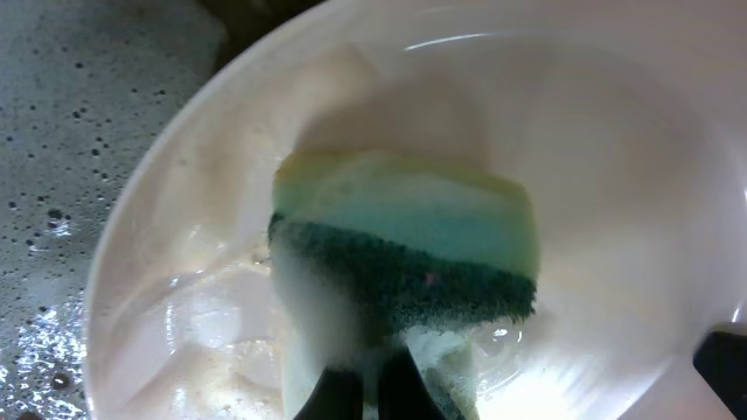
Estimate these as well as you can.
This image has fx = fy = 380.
Q: Verify: width of the green sponge at column 411, row 229 > 2.6 inches? (Y/N)
A: N
